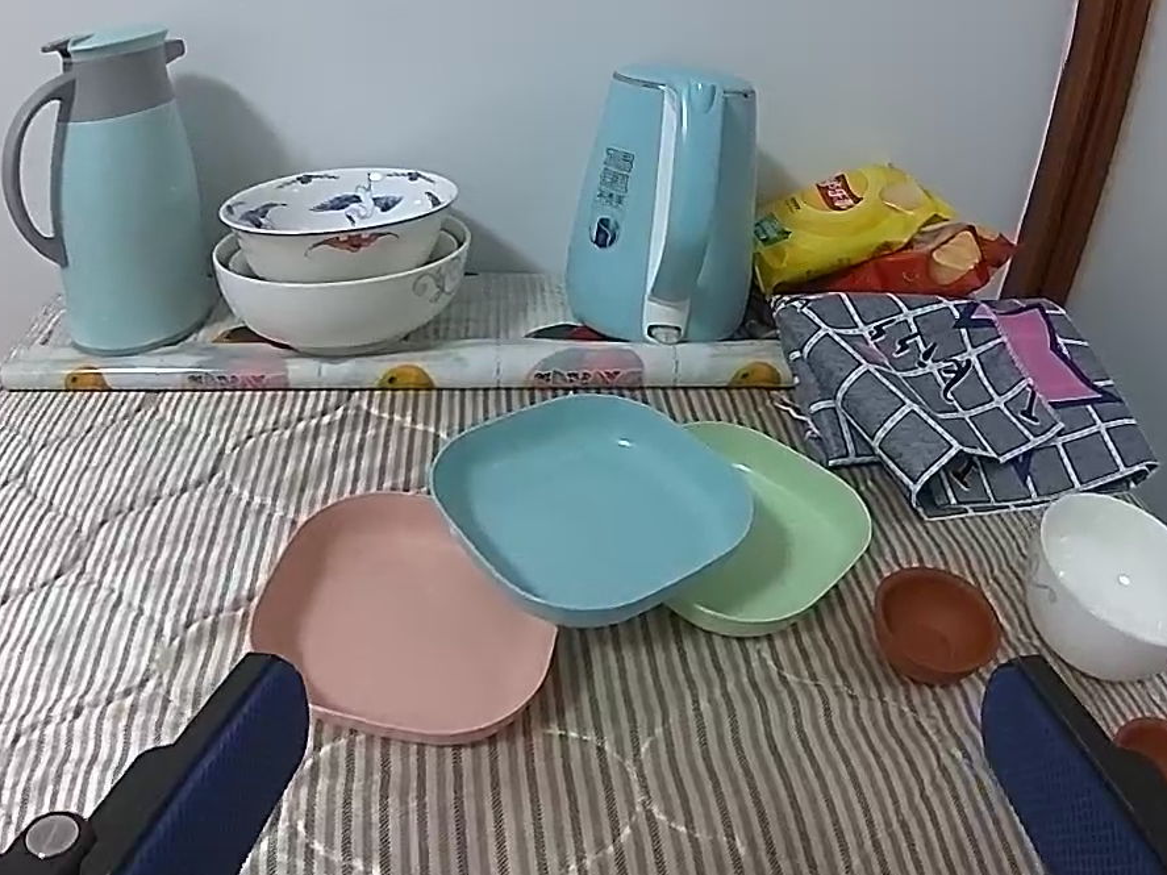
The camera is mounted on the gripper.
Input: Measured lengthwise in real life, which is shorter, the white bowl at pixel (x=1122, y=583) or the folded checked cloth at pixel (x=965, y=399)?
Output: white bowl
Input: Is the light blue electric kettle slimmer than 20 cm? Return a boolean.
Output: true
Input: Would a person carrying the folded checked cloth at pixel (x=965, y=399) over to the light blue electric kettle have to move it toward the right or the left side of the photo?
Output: left
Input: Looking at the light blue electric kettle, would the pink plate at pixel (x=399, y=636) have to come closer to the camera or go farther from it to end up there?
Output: farther
